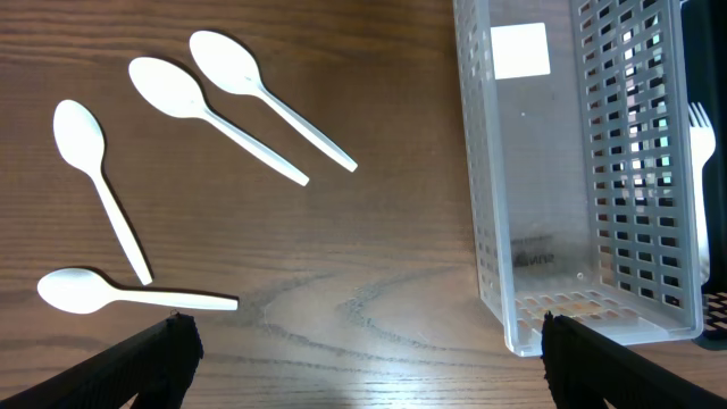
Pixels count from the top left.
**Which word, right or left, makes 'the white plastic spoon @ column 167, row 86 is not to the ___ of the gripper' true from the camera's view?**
right

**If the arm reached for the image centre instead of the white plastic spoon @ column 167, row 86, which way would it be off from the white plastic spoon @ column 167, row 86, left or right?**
right

